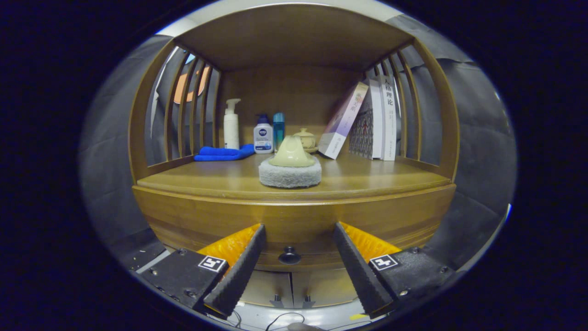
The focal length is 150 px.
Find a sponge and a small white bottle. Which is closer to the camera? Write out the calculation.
Sponge: pixel (288, 177), depth: about 15.3 cm
Small white bottle: pixel (264, 130), depth: about 42.0 cm
Depths: 15.3 < 42.0
Closer to the camera: sponge
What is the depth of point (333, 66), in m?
0.40
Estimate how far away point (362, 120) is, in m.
0.36
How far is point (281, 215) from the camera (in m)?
0.13
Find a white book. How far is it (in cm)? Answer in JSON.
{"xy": [387, 86], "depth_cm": 27.2}
